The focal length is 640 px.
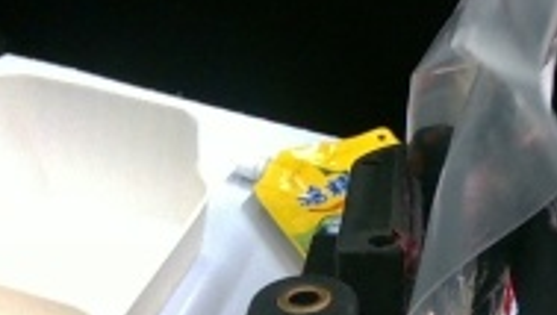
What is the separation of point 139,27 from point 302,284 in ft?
3.534

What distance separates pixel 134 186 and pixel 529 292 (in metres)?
0.359

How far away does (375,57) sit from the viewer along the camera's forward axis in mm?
966

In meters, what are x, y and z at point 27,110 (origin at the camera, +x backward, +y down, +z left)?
(-0.421, -0.028, 0.147)

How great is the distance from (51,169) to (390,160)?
0.367 meters

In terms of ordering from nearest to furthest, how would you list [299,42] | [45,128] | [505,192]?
[505,192]
[45,128]
[299,42]

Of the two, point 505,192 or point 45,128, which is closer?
point 505,192

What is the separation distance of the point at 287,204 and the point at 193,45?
2.218 ft

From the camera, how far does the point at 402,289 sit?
79mm

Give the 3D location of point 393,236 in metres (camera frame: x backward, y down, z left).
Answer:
(-0.081, 0.010, -0.015)

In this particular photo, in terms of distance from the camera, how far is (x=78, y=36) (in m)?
1.165

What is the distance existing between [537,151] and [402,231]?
0.069 ft

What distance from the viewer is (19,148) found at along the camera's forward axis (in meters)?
0.429

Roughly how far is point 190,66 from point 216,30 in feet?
0.269

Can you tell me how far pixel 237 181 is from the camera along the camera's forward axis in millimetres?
503

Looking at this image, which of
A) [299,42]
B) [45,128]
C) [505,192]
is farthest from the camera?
[299,42]

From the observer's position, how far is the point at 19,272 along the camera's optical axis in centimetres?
39.8

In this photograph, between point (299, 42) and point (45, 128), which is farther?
point (299, 42)

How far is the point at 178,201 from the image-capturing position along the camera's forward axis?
0.418m

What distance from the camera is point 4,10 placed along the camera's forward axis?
1201 mm

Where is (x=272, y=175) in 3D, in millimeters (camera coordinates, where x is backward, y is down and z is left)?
(-483, 13, 2)

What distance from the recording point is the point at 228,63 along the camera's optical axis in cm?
106.6
